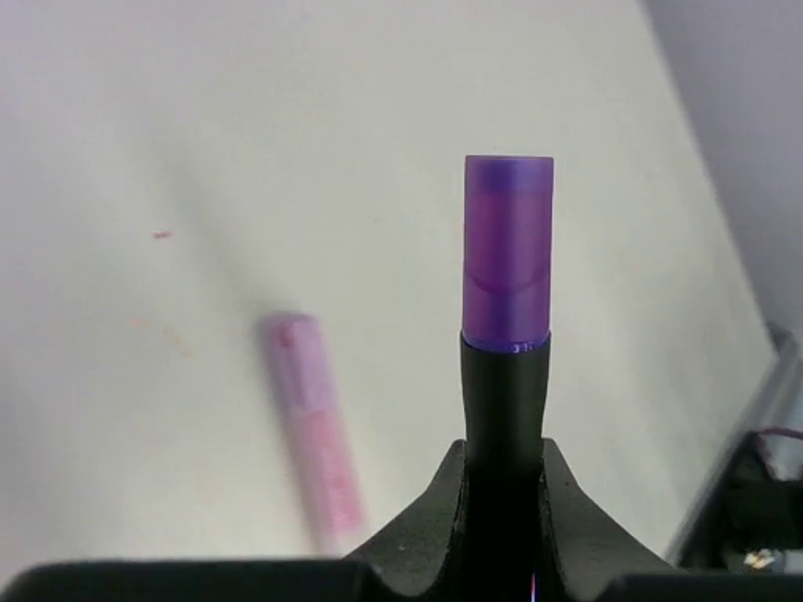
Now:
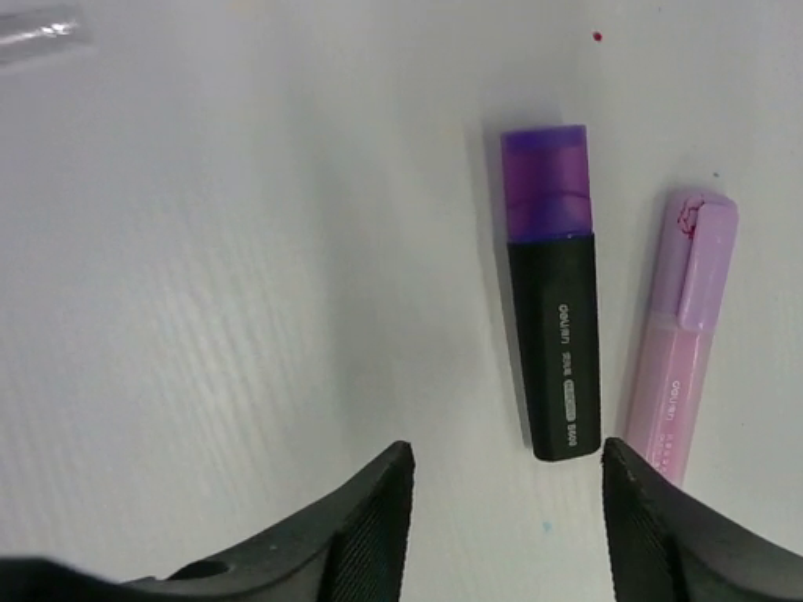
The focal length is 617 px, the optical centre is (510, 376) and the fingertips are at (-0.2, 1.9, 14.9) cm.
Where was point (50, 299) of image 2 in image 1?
out of view
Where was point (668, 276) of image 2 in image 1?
[288, 379]
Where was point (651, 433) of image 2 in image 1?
[326, 493]
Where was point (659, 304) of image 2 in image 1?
[289, 401]
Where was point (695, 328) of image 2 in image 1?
[322, 406]
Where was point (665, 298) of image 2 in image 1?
[291, 396]
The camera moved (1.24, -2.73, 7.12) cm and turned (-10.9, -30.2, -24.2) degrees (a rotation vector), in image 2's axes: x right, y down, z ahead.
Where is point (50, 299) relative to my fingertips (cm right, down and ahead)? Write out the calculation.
In image 1: out of view, so can't triangulate
Depth ≈ 16.7 cm
Right of the camera ≈ -12.6 cm
Down from the camera ≈ -2.1 cm
Offset = (right, down, depth) - fingertips = (-12.6, -2.1, 16.7) - (-0.2, 1.9, 14.9) = (-12.4, -4.0, 1.8) cm
Between the fingers? no
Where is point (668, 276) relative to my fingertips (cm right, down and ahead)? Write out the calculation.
In image 1: (288, 379)
Lens distortion: small
Corrected for the turn = (288, 379) rotated by (10.9, 30.2, 24.2) degrees = (657, 241)
Parallax in y = 241 - 276 = -35 px
Pixels from centre = 241 - 376 = -135 px
Depth = (focal length × move down - pixels from centre × move ahead) / parallax = (617 × (-2.73) - (-135) × 7.12) / (-35) = (-1684.41 - (-961.2)) / (-35) = -723.21 / (-35) = 20.7 cm
Right of the camera = (x - centre x) × depth / focal length = (668 - 510) × 20.7 / 617 = 5.3 cm
Down from the camera = (y - centre y) × depth / focal length = (276 - 376) × 20.7 / 617 = -3.4 cm
Offset = (right, down, depth) - fingertips = (5.3, -3.4, 20.7) - (-0.2, 1.9, 14.9) = (5.5, -5.3, 5.8) cm
Between the fingers? no
